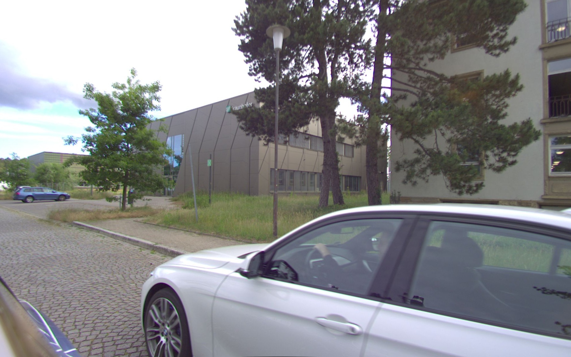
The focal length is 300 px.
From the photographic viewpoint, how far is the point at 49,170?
6769 cm

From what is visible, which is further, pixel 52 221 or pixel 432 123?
pixel 52 221

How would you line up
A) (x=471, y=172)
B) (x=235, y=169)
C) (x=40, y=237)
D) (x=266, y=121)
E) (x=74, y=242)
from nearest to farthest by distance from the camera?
(x=74, y=242) → (x=40, y=237) → (x=471, y=172) → (x=266, y=121) → (x=235, y=169)

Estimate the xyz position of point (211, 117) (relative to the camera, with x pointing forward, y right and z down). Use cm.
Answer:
(3134, -733, -618)

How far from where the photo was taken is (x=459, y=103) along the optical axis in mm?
10506

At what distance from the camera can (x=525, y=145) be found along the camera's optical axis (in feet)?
33.1

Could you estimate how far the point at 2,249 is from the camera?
276 inches

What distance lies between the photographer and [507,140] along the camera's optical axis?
10243 millimetres

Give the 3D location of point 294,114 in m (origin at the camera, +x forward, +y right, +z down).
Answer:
(12.75, 0.56, -2.64)

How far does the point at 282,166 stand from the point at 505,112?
18707 millimetres

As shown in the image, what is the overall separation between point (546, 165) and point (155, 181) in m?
19.3

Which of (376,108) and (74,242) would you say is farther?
(376,108)

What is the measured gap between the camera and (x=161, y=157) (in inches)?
618

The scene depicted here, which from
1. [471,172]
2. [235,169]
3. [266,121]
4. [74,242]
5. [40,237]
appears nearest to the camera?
[74,242]

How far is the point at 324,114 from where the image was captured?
10526 mm

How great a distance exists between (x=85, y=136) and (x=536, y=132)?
1933 centimetres

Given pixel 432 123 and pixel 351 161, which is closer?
pixel 432 123

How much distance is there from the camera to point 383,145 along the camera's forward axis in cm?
978

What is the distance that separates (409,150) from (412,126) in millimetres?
9350

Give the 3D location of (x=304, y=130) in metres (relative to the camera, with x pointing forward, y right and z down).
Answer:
(11.48, 0.93, -1.77)

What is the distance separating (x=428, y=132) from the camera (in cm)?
924

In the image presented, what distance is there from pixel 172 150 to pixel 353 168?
29.1 meters

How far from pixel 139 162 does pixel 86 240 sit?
368 inches
